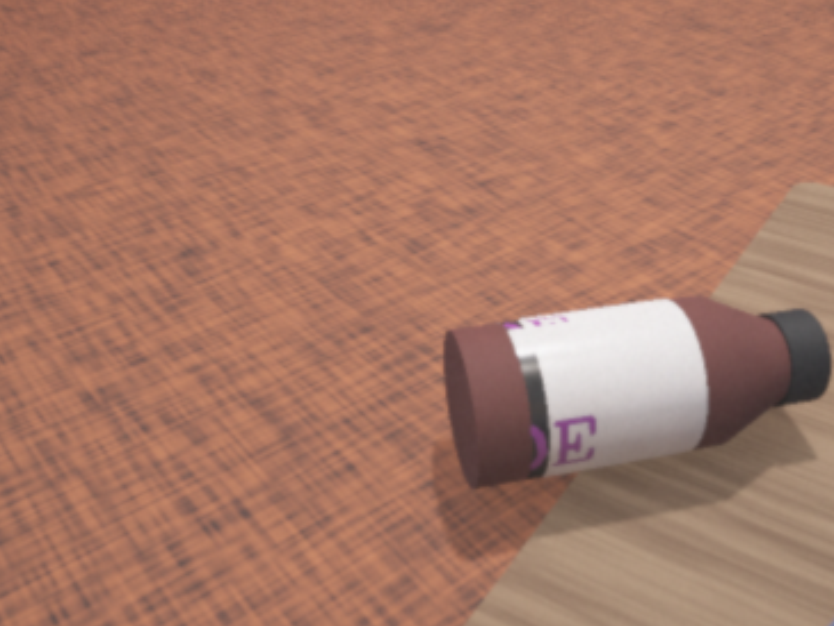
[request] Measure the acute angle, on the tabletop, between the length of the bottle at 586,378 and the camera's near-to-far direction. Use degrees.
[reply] 81 degrees.
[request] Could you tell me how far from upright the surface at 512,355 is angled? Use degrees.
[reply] 74 degrees.
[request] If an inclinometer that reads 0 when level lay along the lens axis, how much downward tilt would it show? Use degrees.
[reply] 34 degrees.
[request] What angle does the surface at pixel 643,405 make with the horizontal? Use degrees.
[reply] 66 degrees.
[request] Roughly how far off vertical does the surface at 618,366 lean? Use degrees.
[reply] 53 degrees.
